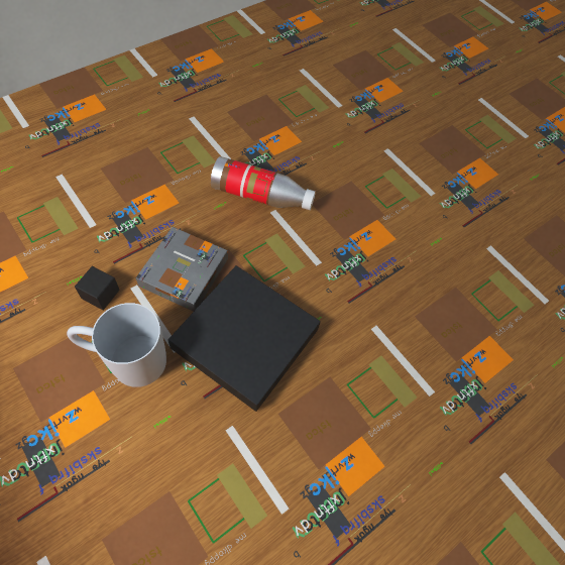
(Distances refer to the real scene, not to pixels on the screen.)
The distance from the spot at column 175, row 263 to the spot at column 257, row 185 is 17 cm.
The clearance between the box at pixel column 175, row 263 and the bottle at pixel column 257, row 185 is 10 cm.
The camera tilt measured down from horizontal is 60°.
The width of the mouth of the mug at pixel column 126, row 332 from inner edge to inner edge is 7 cm.
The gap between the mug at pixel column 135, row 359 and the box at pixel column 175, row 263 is 6 cm.
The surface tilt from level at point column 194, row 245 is 0°.
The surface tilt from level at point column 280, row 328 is 0°.
